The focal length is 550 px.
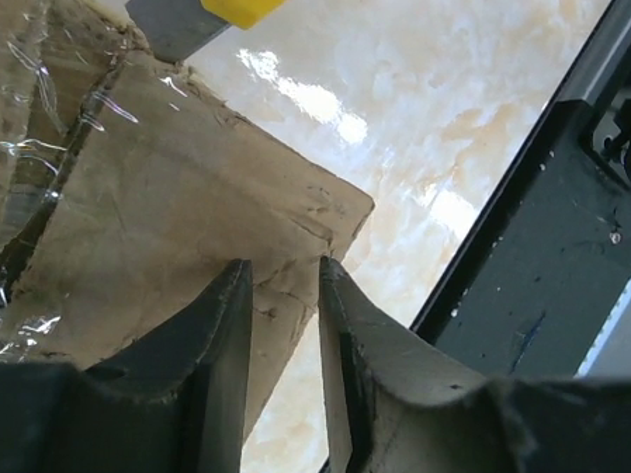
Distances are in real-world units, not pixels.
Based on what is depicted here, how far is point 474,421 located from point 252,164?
0.113 meters

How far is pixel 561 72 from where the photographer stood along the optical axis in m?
0.328

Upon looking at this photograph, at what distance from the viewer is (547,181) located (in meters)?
0.336

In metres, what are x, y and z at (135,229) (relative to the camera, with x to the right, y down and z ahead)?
(-0.045, -0.002, 0.134)

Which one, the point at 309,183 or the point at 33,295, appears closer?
the point at 33,295

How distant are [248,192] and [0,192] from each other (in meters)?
0.059

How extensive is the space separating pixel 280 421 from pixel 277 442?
0.039 ft

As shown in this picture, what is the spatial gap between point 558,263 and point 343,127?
17.5cm

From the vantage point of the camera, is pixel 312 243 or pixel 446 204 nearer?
pixel 312 243

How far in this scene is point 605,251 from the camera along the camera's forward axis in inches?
14.48

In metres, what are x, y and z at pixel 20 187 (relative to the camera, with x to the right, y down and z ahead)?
(-0.068, -0.011, 0.121)

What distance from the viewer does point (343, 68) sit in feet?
0.868

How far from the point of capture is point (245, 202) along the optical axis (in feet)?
0.471

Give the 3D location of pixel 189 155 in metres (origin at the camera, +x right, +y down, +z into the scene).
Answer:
(-0.032, -0.021, 0.136)

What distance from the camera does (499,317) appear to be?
34.1 cm

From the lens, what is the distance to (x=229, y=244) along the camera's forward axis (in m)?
0.144

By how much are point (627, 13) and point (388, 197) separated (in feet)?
0.642

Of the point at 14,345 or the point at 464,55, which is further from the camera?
the point at 464,55

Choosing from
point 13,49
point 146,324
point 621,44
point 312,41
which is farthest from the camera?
point 621,44

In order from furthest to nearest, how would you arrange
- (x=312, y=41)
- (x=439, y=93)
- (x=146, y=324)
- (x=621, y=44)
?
1. (x=621, y=44)
2. (x=439, y=93)
3. (x=312, y=41)
4. (x=146, y=324)

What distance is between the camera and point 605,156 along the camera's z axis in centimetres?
34.3

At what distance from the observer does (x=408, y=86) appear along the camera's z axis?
28.3 cm

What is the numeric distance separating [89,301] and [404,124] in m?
0.199
